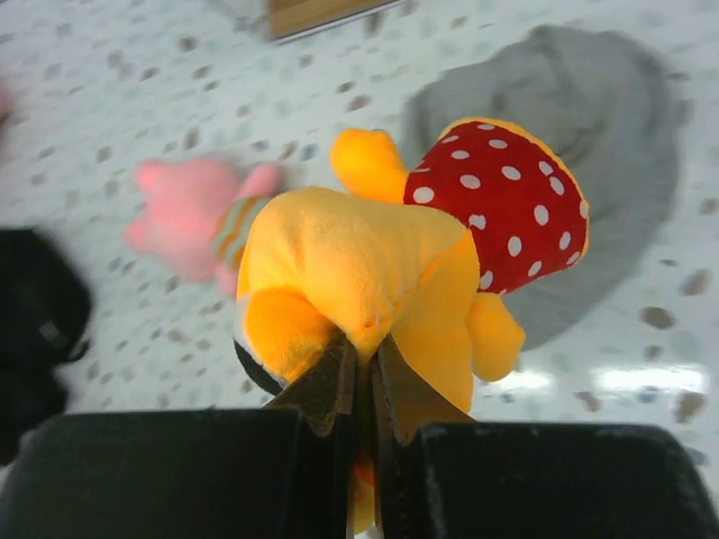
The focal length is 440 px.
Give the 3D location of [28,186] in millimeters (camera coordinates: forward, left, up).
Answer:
(589, 459, 121)

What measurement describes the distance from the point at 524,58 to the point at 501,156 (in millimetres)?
152

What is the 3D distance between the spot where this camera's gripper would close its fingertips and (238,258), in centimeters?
24.9

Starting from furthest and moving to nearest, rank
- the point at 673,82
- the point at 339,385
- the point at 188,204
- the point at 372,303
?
the point at 188,204
the point at 673,82
the point at 372,303
the point at 339,385

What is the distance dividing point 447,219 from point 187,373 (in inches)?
17.49

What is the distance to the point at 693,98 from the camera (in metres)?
0.306

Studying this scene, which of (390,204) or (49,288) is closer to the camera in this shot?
(390,204)

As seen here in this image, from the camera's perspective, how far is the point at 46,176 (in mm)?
574

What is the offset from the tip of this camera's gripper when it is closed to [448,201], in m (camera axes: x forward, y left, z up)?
(0.020, -0.032, 0.047)

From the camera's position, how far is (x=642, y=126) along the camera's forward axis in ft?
0.891

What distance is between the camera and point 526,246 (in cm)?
17.4

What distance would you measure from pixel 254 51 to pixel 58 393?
49.3 centimetres

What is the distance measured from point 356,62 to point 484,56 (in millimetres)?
115

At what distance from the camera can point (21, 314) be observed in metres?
0.546

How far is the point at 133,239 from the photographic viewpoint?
0.424 metres

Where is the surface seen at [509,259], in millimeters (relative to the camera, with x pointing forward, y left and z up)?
(171, -55, 6)

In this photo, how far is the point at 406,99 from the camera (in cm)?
38.5

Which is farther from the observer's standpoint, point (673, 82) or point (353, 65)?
point (353, 65)

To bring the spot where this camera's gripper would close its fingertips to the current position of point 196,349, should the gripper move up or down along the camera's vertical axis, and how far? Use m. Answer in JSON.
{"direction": "down", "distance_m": 0.065}

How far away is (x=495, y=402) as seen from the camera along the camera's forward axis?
37.2cm

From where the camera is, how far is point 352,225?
132mm

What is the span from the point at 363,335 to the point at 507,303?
9.88 inches

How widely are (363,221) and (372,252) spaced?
1.2cm

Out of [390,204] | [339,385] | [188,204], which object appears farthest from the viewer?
[188,204]

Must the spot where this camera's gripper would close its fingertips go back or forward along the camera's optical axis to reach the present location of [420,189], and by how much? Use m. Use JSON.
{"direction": "forward", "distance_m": 0.026}

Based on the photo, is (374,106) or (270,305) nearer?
(270,305)

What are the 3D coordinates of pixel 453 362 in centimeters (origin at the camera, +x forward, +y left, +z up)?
(14.5, -2.8, -2.8)
